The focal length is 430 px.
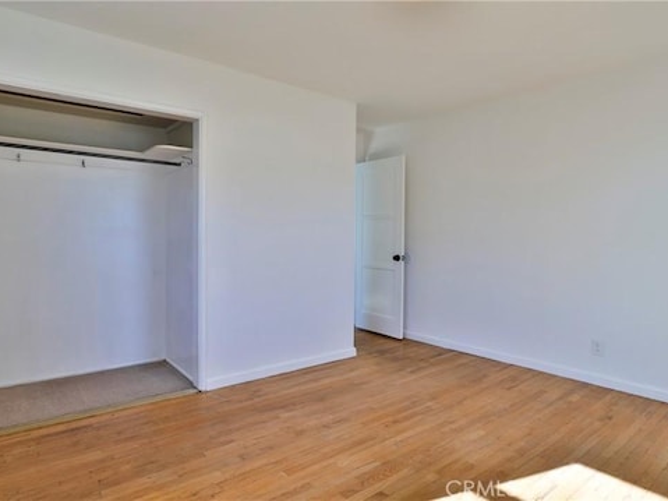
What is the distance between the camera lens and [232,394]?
129 inches

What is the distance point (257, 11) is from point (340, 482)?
2622mm

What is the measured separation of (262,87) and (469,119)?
2158mm

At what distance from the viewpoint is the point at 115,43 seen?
2.85 metres

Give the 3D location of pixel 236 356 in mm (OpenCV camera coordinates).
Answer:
(-805, 871, 3503)

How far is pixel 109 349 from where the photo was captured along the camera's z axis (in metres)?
3.84

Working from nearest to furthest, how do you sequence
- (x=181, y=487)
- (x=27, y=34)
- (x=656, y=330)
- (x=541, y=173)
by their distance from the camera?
(x=181, y=487) < (x=27, y=34) < (x=656, y=330) < (x=541, y=173)

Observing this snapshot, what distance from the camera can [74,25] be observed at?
105 inches

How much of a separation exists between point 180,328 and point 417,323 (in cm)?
261

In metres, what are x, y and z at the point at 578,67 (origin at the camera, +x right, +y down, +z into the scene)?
(1.89, -1.42, 3.39)

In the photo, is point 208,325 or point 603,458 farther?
point 208,325

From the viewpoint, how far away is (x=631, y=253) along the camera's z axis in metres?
3.39

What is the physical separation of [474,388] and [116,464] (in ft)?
8.46

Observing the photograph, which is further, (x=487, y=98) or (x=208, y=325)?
(x=487, y=98)

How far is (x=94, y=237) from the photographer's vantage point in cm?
372

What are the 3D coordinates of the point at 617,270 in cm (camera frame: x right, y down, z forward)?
(224, 15, 347)

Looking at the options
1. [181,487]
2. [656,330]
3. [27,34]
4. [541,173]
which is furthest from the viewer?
[541,173]

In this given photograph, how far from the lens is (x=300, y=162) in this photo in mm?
3846

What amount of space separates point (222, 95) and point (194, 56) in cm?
34

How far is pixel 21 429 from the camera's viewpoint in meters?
2.59

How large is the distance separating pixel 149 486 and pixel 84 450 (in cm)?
61

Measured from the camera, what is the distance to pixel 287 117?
3.75 metres
